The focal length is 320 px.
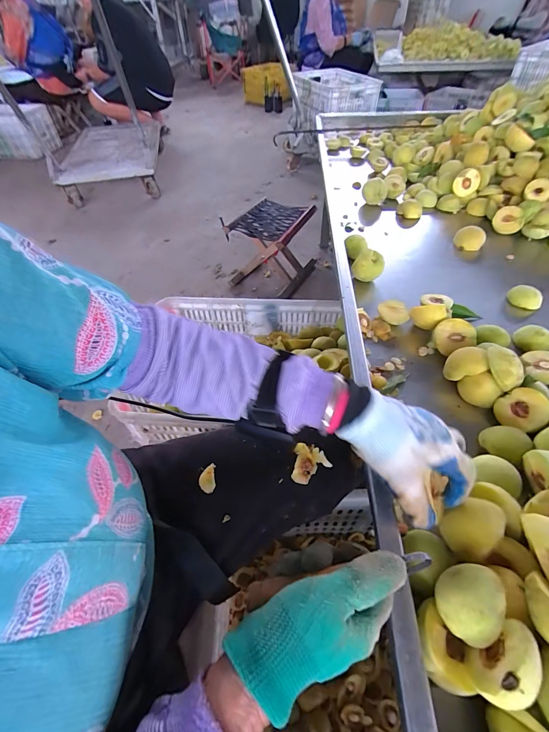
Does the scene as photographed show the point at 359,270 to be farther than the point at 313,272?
No

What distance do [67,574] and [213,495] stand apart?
19.6 cm

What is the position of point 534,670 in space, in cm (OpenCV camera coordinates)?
(17.2, 20.1, 21.0)

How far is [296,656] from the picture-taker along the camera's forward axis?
185 mm

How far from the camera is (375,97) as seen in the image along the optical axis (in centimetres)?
165.2

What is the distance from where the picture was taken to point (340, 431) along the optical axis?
276 millimetres

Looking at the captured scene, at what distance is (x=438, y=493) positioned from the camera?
1.010ft

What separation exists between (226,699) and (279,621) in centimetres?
4.8

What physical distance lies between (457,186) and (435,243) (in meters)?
0.183

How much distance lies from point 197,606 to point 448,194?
3.147 ft

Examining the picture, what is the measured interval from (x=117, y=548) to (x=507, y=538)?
33.4 centimetres

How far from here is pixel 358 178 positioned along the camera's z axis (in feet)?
3.028

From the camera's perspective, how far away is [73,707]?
6.98 inches

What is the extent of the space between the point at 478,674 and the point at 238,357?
11.75 inches

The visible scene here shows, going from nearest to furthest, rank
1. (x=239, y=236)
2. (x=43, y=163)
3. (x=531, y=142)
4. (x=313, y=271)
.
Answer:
(x=531, y=142) < (x=313, y=271) < (x=239, y=236) < (x=43, y=163)

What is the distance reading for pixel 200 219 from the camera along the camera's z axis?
5.316 feet

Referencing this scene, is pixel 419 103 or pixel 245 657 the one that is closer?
pixel 245 657

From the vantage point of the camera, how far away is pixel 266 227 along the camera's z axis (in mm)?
1080

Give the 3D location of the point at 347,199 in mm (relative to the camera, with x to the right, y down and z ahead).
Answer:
(190, -436, 833)

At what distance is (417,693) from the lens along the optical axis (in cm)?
22.8

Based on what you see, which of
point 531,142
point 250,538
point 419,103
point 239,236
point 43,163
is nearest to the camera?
point 250,538

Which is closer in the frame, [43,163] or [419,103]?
[43,163]

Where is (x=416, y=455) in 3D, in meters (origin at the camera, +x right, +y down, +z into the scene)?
(0.117, 0.073, 0.261)
